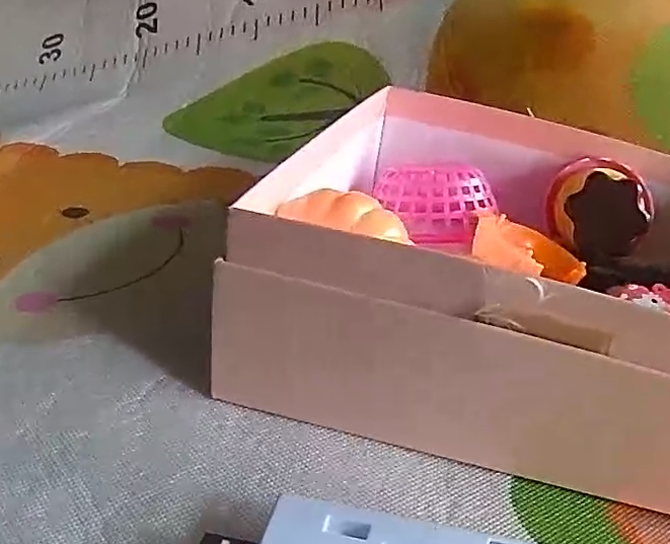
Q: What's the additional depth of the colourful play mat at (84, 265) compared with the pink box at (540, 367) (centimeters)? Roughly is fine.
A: 12 cm.
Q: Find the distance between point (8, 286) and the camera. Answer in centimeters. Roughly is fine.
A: 30 cm.
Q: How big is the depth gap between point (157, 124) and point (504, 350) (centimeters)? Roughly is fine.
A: 30 cm.
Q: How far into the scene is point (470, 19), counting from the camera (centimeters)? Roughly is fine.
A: 48 cm.
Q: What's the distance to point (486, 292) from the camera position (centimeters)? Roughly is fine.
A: 20 cm.
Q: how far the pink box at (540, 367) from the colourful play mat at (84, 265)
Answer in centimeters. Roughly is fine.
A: 21 cm.
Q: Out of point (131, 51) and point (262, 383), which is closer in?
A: Point (262, 383).
